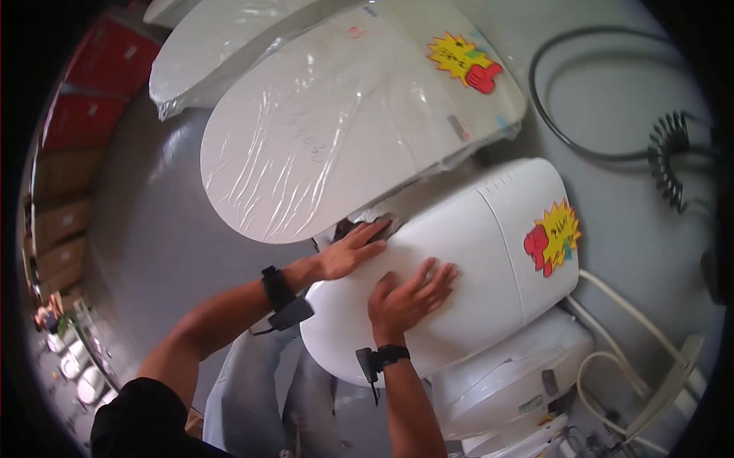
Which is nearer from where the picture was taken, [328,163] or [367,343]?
[328,163]

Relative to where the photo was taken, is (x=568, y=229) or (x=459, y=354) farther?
(x=459, y=354)

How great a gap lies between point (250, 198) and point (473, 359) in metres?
0.808

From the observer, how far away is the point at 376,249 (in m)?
0.381

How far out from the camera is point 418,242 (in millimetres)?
436

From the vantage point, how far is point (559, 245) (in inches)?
15.85

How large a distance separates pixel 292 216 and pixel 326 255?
125 mm

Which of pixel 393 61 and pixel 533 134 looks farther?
pixel 533 134

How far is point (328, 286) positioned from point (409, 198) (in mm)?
456

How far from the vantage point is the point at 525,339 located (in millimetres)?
576

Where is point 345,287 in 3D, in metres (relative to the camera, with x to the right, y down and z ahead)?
(-0.057, 0.084, 0.462)

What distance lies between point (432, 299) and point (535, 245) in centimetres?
24.5

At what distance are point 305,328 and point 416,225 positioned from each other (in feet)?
1.083

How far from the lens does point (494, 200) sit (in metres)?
0.399

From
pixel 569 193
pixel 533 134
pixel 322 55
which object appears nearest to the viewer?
pixel 322 55

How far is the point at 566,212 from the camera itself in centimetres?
38.1

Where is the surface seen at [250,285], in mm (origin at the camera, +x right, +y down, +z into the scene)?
(-185, 60, 313)

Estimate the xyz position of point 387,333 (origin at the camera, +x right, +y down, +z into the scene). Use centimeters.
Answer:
(2.4, 16.3, 41.6)

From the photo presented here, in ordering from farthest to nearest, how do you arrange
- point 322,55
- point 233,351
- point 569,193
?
point 233,351 → point 569,193 → point 322,55

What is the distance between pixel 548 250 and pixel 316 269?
469 millimetres

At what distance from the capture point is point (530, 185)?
380 mm

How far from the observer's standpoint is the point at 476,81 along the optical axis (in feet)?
1.175

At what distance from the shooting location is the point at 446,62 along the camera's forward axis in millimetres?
346
